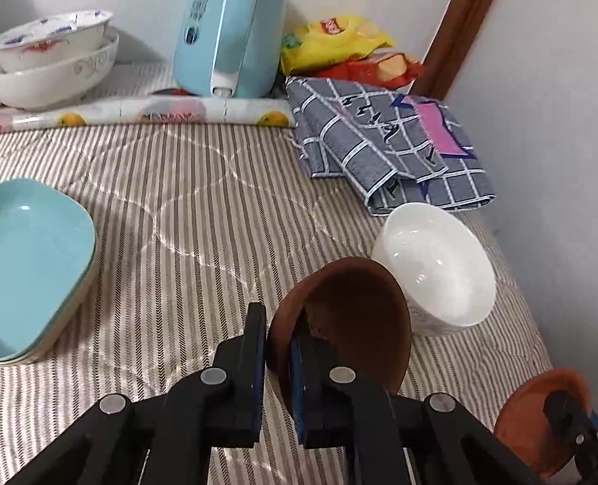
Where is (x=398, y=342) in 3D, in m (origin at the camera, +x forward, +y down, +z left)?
(0.128, 0.042, -0.042)

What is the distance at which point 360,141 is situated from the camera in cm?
30.9

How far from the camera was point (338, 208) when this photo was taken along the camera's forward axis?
338 mm

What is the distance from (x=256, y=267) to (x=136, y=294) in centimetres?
10.0

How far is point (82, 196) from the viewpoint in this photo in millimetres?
253

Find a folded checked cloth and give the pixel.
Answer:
[391,138]

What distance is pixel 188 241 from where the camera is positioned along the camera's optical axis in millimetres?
262

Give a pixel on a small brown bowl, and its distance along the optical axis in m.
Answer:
[354, 317], 0.136 m

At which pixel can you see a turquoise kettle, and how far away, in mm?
(232, 22), 262 mm

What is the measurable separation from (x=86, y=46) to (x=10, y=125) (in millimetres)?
136

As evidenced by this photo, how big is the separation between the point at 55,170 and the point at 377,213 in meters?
0.348

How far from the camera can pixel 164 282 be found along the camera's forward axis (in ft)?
0.771

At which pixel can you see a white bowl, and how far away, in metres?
(438, 270), 0.292 metres

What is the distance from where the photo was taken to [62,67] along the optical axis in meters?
0.243

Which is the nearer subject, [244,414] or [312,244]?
[244,414]

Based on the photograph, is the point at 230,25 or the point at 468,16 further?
the point at 468,16

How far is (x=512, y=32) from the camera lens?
0.399m

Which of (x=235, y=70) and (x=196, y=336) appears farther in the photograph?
(x=235, y=70)

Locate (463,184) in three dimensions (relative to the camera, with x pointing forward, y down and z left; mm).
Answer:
(394, -75, -222)

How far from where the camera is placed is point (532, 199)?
0.442 m

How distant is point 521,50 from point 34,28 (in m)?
0.792
